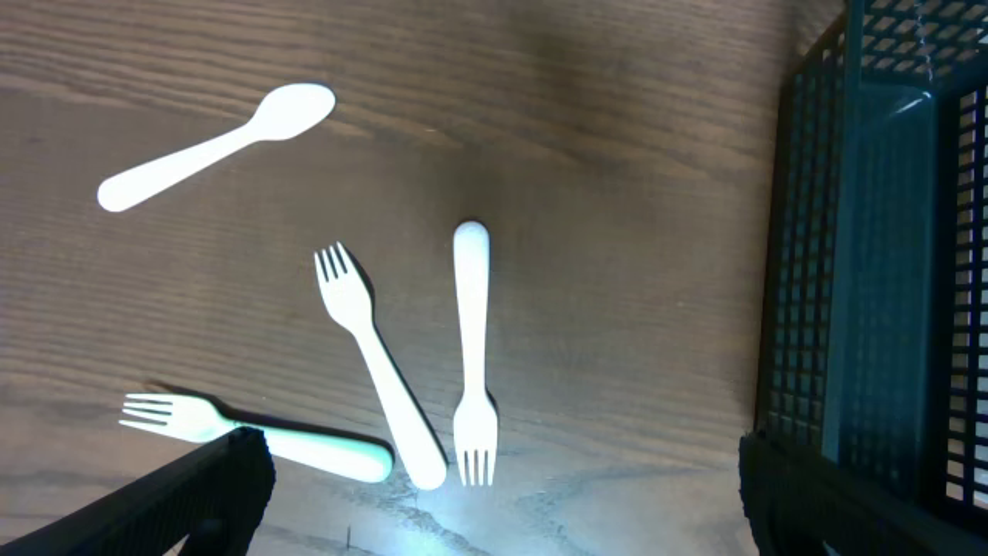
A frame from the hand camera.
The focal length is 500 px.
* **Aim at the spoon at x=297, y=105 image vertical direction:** up
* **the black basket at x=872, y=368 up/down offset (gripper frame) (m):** down by 0.11
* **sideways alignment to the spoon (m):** left by 0.13
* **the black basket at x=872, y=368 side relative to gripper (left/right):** right
